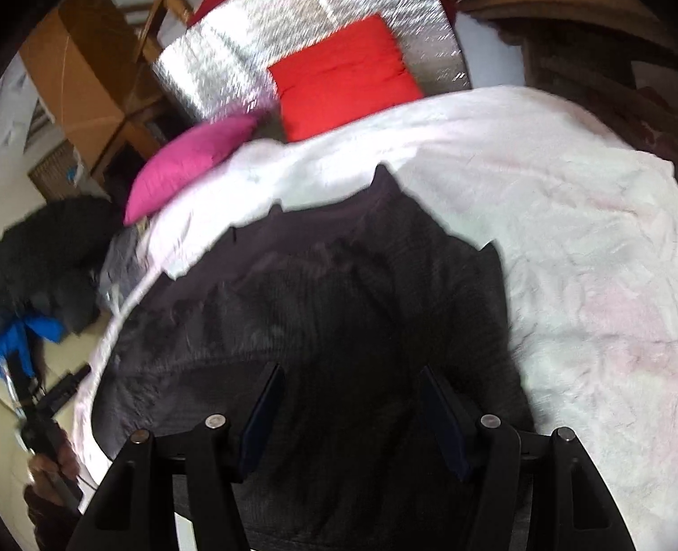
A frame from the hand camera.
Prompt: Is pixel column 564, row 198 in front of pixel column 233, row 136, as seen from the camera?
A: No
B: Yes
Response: B: Yes

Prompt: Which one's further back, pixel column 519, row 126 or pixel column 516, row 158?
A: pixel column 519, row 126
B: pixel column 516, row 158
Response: A: pixel column 519, row 126

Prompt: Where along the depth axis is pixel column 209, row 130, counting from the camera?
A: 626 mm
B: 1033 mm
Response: A: 626 mm

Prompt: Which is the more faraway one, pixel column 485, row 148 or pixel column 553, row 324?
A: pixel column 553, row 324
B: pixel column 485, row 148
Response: B: pixel column 485, row 148

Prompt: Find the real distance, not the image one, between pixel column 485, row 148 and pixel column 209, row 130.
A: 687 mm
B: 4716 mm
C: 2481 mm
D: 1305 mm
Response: A: 687 mm

